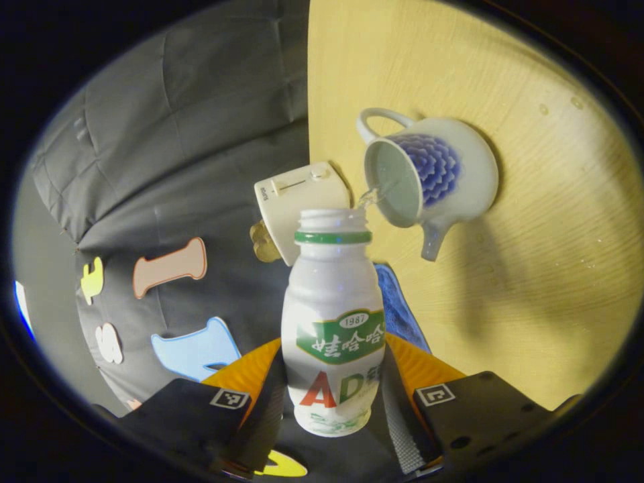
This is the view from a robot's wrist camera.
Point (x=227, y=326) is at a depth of 18.4 in.
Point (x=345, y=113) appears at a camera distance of 10.0 in.
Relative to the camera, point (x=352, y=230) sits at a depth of 3.9 in.
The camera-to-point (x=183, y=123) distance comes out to 15.2 in.
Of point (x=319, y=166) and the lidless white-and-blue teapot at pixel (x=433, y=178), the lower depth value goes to the lidless white-and-blue teapot at pixel (x=433, y=178).
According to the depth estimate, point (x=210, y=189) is 24.2 in from the camera.
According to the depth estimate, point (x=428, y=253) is 4.9 in from the camera.
